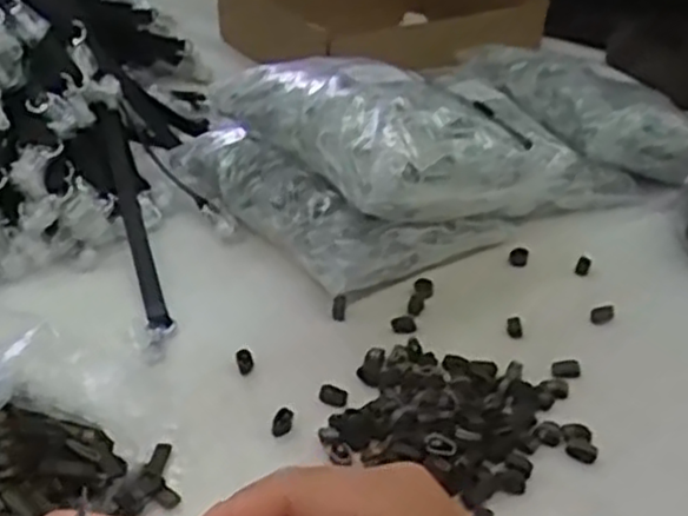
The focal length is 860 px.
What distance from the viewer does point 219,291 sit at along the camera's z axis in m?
0.663

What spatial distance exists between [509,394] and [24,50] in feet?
1.627

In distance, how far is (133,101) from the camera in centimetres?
79.9

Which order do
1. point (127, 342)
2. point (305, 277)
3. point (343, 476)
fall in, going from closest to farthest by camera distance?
point (343, 476) < point (127, 342) < point (305, 277)

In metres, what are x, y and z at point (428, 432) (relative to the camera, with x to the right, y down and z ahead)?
(0.051, 0.106, 0.523)

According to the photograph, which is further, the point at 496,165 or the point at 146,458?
the point at 496,165

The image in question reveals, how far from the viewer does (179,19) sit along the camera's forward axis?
127.6cm

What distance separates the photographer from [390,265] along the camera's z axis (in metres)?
0.672

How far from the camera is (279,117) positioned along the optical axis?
699 millimetres

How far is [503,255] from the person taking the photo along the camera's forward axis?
70.2 cm

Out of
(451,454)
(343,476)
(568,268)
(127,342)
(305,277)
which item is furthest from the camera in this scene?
(568,268)

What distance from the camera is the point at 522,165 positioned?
2.278ft

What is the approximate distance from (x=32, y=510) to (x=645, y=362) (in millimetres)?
405

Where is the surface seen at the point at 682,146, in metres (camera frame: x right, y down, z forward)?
(0.333, -0.109, 0.848)

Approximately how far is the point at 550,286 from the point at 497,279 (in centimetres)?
4.2

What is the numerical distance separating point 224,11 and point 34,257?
1.790ft

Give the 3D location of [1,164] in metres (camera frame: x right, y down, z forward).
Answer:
(-0.276, -0.076, 0.698)

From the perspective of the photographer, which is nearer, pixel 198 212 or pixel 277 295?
pixel 277 295

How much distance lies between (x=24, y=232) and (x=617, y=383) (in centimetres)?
46.4

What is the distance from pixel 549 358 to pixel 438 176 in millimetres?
154

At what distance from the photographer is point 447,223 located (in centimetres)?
68.3

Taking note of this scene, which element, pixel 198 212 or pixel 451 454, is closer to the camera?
pixel 451 454

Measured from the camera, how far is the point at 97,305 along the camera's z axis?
0.608m
